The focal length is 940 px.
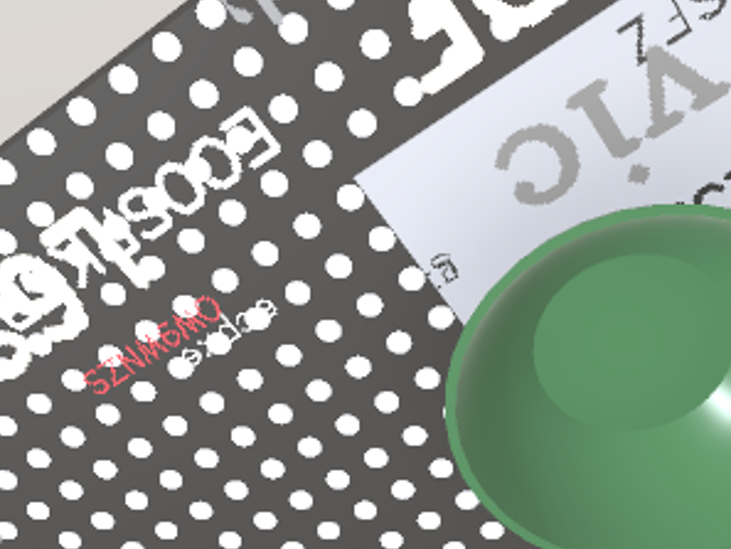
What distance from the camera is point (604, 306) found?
275 millimetres

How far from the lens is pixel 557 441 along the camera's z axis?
0.29m

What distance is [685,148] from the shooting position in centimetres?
25.8

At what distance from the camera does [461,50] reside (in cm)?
25.1

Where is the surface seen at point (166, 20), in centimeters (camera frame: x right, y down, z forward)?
(-5.3, -6.7, 25.4)

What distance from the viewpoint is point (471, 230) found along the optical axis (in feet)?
0.89

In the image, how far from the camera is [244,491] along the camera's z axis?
1.037 feet

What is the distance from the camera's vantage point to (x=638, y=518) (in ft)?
0.93

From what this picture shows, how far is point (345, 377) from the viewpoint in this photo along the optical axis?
29.5 centimetres

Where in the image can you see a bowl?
(660, 385)

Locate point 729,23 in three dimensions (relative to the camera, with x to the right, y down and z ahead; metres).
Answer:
(0.096, -0.066, 0.243)
